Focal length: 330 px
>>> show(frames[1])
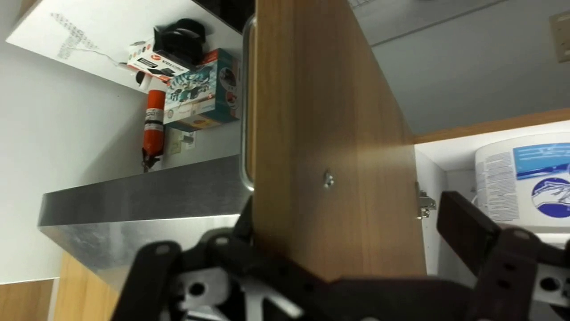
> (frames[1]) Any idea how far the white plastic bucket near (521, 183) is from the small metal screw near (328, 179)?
0.481 m
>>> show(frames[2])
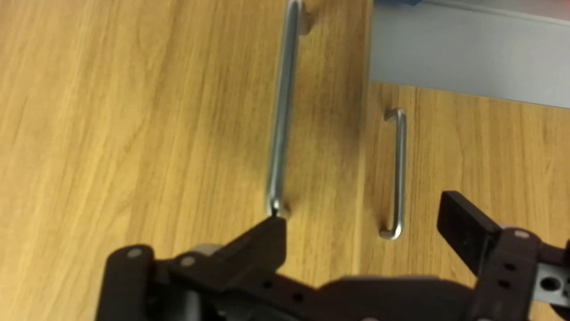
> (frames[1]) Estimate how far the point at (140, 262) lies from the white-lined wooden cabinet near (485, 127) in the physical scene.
0.546 m
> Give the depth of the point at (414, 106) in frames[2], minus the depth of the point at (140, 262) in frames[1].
0.220 m
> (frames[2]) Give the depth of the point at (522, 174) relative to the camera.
0.309 m
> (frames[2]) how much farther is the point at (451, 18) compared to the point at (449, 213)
0.612 m
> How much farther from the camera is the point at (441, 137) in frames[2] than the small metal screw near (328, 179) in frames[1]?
0.155 m
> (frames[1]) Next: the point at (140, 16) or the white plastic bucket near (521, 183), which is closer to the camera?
the white plastic bucket near (521, 183)
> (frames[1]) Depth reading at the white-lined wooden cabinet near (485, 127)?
0.508 m
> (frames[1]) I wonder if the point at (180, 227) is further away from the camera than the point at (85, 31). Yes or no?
no
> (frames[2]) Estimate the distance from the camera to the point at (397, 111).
0.305 m
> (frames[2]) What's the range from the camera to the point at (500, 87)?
0.729 m
